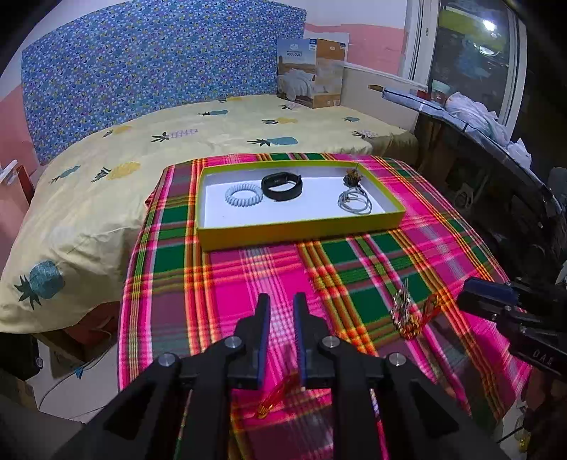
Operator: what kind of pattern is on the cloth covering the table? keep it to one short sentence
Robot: it has a colourful plaid pattern.
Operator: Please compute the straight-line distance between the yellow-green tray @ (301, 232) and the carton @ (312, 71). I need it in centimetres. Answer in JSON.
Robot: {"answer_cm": 135.4}
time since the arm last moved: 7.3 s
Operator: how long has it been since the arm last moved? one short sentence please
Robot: it has been 7.3 s since the arm last moved.
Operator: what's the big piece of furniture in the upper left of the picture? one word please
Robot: bed
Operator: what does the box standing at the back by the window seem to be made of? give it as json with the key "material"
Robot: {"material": "cardboard"}
